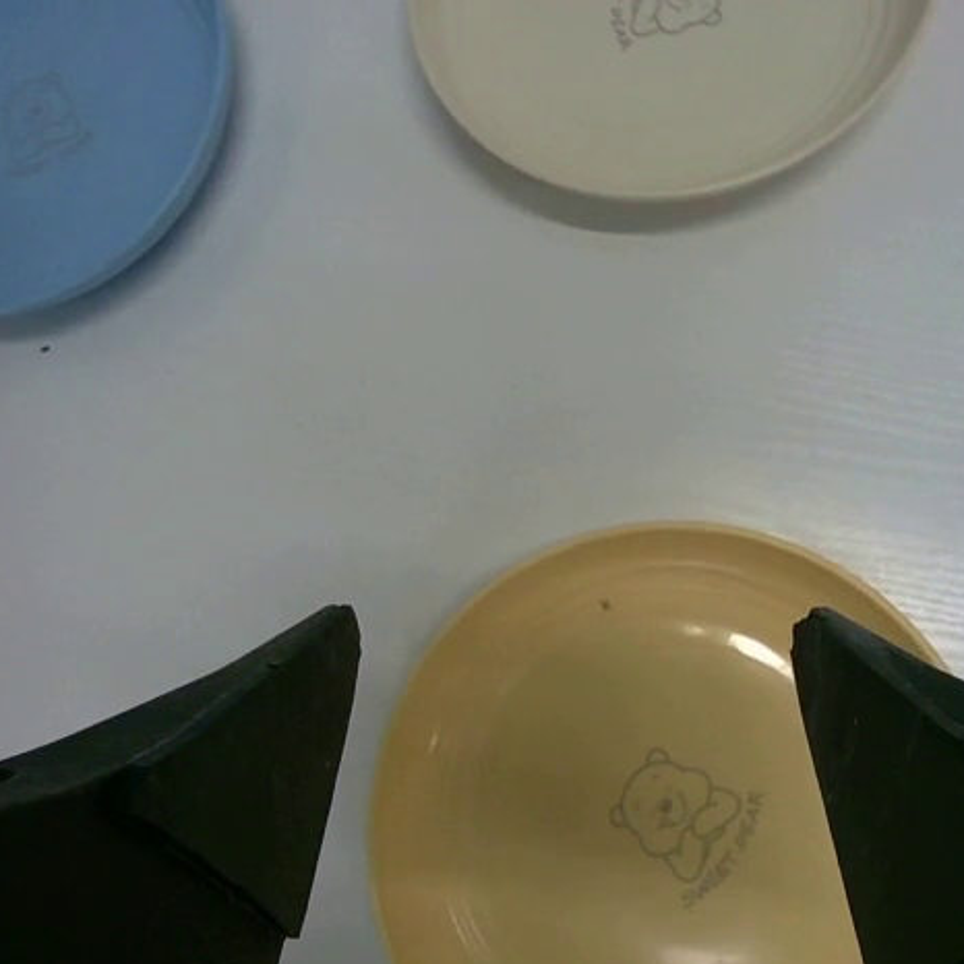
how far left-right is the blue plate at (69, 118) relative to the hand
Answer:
The TCP must translate sideways to align with the blue plate at (69, 118), by 8.6 in left.
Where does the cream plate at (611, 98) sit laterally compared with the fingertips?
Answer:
To be in line with the cream plate at (611, 98), the fingertips should slide 0.6 in right.
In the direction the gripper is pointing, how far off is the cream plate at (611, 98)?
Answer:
Along the tool axis, the cream plate at (611, 98) sits beyond the tool tip by 9.6 in.
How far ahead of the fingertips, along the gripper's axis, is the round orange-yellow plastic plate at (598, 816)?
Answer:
Along the gripper's pointing direction, the round orange-yellow plastic plate at (598, 816) lies ahead of the fingertips by 0.8 in.
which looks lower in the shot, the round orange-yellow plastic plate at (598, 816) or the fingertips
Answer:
The round orange-yellow plastic plate at (598, 816) is lower in the shot.
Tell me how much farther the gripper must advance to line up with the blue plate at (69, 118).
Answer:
To be level with the blue plate at (69, 118), the gripper must still advance 10.8 in.
